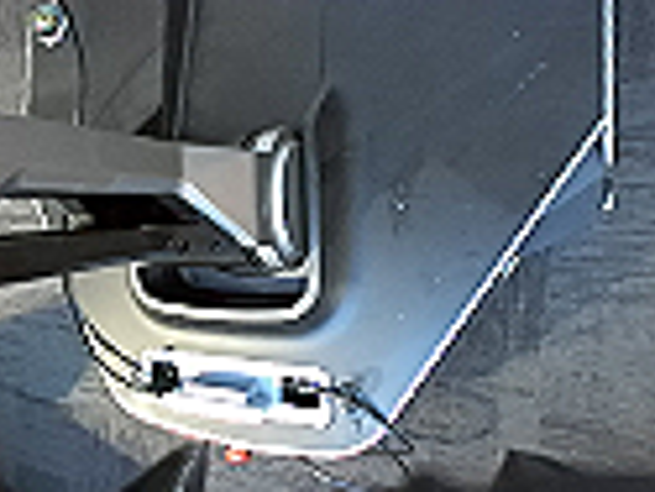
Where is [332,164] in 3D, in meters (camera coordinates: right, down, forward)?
(0.004, -0.077, 0.435)

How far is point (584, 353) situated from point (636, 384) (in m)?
0.068

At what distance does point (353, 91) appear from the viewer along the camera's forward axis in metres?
0.432

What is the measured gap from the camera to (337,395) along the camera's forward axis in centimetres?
41.9

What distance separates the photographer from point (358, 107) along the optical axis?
16.91 inches

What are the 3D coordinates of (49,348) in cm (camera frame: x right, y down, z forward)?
(-62.0, 22.9, 95.6)

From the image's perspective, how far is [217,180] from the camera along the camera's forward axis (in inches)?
12.31

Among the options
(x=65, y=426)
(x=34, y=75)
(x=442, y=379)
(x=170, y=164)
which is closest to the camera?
(x=170, y=164)

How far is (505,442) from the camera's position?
27.25 inches

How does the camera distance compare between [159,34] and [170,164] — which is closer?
[170,164]

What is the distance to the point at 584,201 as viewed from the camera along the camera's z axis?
0.413 meters

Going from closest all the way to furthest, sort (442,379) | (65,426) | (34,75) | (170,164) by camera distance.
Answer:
(170,164)
(34,75)
(442,379)
(65,426)

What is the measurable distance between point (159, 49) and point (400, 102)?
0.940 ft

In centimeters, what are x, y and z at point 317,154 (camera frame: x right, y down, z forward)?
(-1.0, -8.1, 40.4)

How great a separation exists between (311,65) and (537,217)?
0.858ft

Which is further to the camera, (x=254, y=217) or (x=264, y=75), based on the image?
(x=264, y=75)

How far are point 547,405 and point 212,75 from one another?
626 millimetres

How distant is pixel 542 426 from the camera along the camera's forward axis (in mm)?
677

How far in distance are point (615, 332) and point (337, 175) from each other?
457 mm

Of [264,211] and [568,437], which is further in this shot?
[568,437]

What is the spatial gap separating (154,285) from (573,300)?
1.789ft

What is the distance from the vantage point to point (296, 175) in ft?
1.284

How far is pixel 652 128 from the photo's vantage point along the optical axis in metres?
0.605
